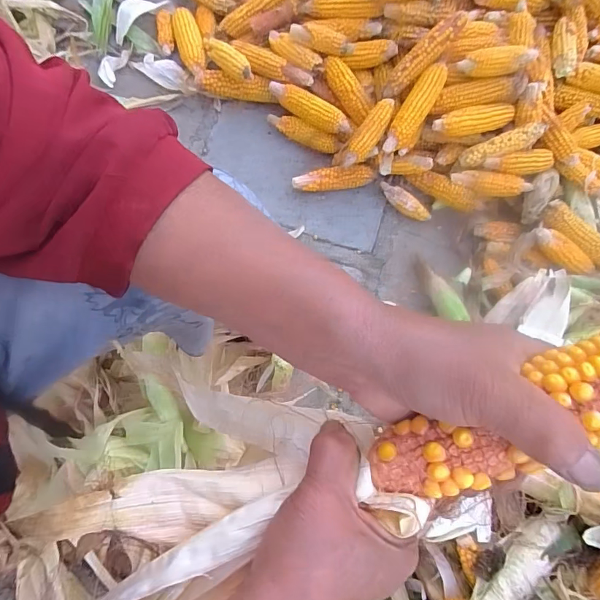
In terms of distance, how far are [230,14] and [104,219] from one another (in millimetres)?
836

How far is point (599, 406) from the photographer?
193mm

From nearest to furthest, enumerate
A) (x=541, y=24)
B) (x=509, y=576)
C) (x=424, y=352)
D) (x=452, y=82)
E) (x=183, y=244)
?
(x=424, y=352), (x=183, y=244), (x=509, y=576), (x=452, y=82), (x=541, y=24)

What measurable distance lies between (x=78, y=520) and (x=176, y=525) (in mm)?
51

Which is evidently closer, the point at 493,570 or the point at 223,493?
the point at 223,493

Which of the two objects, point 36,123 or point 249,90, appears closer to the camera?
point 36,123

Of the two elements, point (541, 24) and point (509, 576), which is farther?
point (541, 24)

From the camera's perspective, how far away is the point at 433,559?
1.935 feet

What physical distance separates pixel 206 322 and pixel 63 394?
35.0cm

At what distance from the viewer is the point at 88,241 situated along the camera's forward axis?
0.756ft

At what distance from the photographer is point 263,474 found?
24.7cm

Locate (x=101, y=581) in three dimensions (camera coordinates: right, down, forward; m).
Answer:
(-0.275, 0.389, 0.595)

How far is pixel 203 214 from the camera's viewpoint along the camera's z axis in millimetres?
226

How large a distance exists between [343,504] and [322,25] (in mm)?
870

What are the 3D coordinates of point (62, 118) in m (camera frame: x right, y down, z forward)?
(-0.115, -0.088, 0.209)

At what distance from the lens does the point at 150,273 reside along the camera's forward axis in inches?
9.38

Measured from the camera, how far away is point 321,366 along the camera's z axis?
22.1cm

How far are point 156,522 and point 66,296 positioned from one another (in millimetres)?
168

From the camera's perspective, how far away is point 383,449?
0.223 meters

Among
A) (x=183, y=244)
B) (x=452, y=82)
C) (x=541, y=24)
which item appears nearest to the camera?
(x=183, y=244)

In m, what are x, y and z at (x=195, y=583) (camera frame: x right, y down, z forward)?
(-0.056, 0.153, 0.232)

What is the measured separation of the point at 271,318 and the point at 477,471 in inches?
4.89

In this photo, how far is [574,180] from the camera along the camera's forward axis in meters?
0.860
